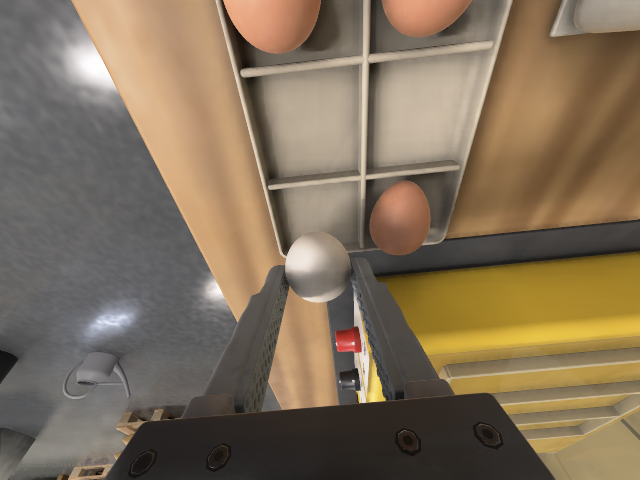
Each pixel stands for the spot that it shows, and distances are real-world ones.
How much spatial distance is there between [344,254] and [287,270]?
3.5 centimetres

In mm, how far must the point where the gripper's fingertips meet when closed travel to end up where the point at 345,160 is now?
81

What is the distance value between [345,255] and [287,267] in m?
0.04

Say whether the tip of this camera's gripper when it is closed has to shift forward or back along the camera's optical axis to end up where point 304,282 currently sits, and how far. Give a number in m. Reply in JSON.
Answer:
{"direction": "back", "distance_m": 0.030}

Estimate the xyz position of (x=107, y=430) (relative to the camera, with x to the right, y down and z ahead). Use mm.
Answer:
(-2597, 2329, 2966)

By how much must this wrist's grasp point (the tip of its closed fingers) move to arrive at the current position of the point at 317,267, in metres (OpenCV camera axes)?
(-0.001, -0.008, -0.036)

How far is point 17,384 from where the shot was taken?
2.16 metres

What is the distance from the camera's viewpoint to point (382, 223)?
16.7 centimetres

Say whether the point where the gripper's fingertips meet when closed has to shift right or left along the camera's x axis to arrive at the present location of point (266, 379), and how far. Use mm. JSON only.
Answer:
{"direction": "left", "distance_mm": 20}

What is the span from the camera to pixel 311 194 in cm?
18.7

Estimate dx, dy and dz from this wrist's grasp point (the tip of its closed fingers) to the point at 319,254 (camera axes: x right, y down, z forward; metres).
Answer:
(0.000, -0.015, -0.037)

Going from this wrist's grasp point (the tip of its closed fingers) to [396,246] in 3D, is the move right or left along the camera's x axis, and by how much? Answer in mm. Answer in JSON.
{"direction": "right", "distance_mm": 54}

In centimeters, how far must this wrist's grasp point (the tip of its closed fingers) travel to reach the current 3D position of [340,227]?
5.5

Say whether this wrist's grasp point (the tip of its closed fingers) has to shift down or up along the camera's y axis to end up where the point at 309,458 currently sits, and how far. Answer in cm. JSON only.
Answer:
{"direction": "down", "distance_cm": 1.9}

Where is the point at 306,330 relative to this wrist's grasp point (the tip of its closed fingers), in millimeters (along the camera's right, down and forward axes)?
(-16, 91, 137)

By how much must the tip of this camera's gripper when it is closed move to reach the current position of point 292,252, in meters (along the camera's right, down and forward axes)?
(-0.015, -0.015, -0.028)

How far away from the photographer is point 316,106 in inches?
5.92

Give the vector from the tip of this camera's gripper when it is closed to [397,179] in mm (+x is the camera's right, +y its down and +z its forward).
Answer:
(59, -68, 16)

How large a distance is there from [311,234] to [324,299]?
41 millimetres

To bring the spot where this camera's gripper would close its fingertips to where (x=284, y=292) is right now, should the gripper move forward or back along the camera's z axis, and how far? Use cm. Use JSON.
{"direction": "back", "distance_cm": 1.9}
